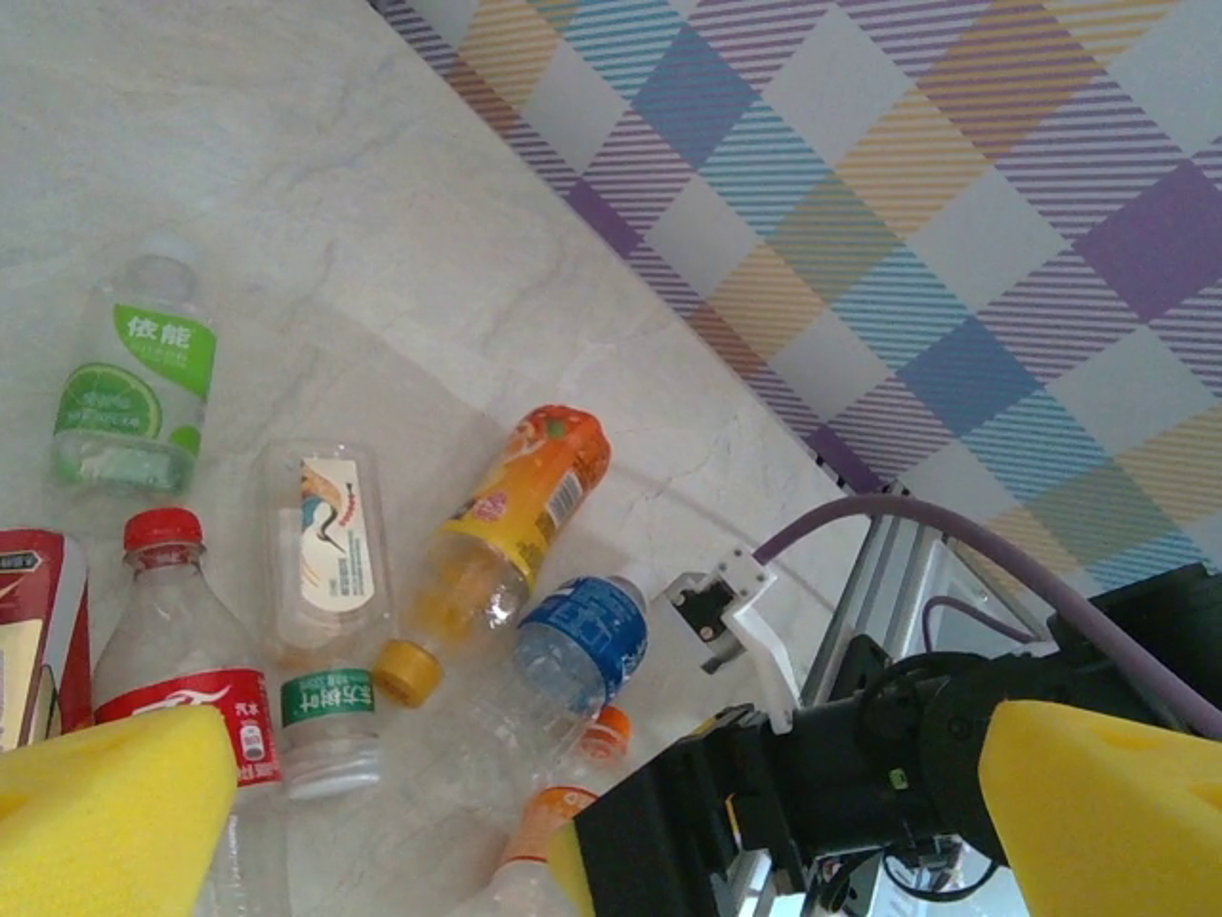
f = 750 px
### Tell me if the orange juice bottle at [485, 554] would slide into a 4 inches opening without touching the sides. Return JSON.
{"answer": true}

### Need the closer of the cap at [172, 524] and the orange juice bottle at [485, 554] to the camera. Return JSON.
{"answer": "cap"}

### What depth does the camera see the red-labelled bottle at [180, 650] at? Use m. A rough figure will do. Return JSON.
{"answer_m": 0.30}

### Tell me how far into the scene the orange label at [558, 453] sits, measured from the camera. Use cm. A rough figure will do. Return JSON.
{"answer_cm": 44}

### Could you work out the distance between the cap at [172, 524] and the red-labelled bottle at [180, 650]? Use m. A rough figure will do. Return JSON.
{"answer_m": 0.06}

